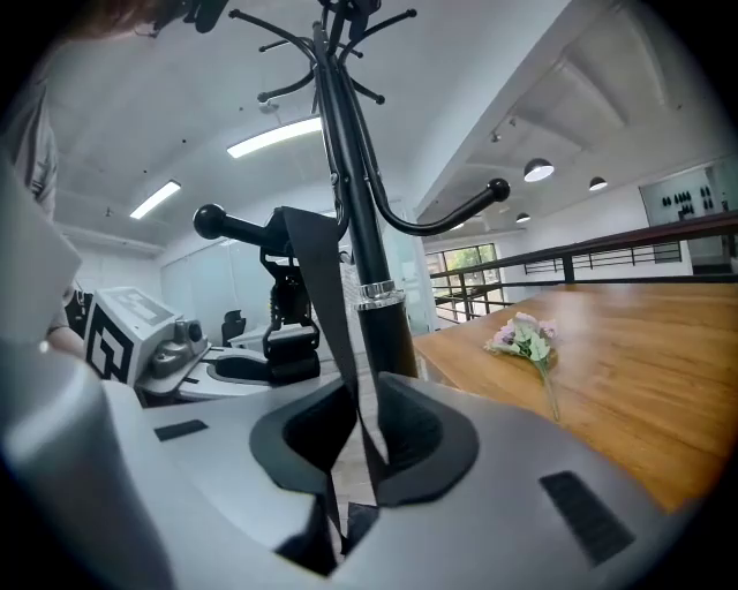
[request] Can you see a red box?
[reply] No.
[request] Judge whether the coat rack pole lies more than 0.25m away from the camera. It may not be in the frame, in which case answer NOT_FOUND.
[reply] No.
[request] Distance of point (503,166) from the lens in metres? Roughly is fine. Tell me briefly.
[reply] From the viewpoint of this photo, point (503,166) is 3.1m away.
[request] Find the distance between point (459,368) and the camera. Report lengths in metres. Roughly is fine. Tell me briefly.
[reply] From the viewpoint of this photo, point (459,368) is 0.3m away.
